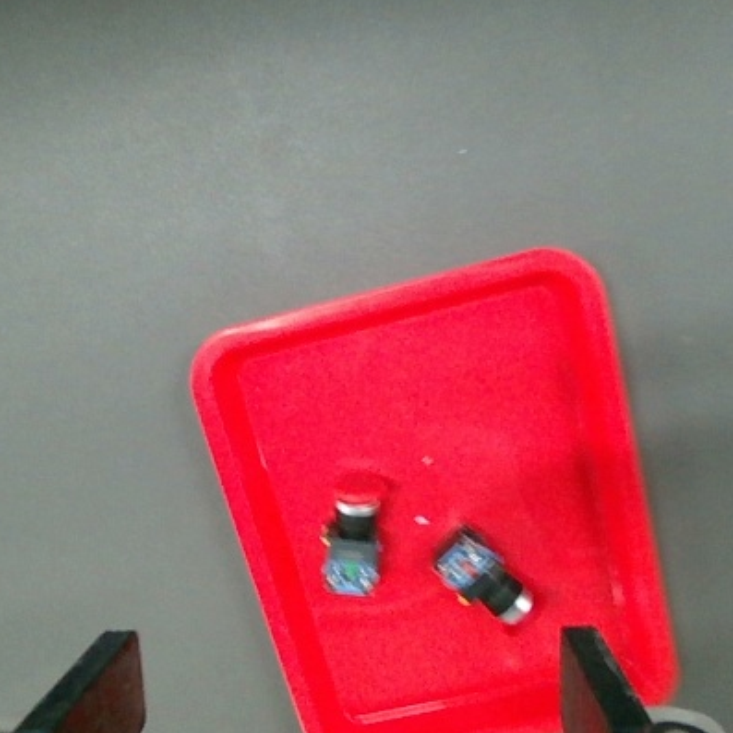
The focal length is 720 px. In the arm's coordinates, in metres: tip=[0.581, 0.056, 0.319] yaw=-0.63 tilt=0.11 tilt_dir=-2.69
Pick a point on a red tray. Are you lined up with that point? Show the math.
Red tray: at (469, 383)
Spot straight below the gripper: (409, 408)
Offset right in the picture ≈ 0.040 m
Offset up in the picture ≈ 0.017 m
Picture right, in the arm's axes = (cos(yaw), sin(yaw)) = (cos(-0.63), sin(-0.63)) = (0.808, -0.589)
Picture up, in the arm's axes = (-sin(yaw), cos(yaw)) = (0.589, 0.808)
Move = offset right × picture right + offset up × picture up = 0.040 × (0.808, -0.589) + 0.017 × (0.589, 0.808) = (0.042, -0.010) m
Goal = tip + move = (0.581, 0.056) + (0.042, -0.010) = (0.623, 0.046) m
Length of the move = √(0.042² + (-0.010)²) = 0.043 m
Lined up (within 0.02 m)? 0.043 ≥ 0.02, so no
